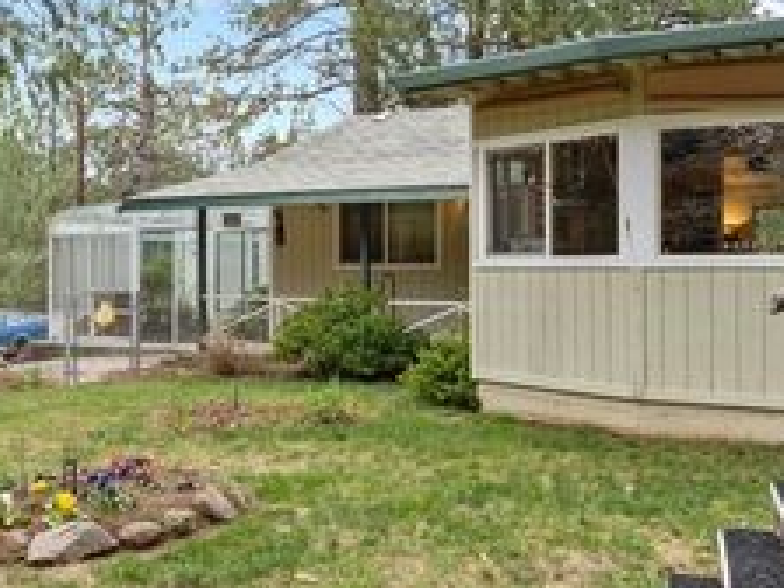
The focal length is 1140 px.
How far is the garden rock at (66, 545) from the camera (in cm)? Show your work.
Edges: (24, 559), (113, 534)
Actual size ≈ 39.1 cm
Apparent size = √((113 - 24)² + (559 - 534)²) = 92 px
Depth = focal length · actual size / apparent size = 1140 · 39.1 / 92 = 484.5 cm
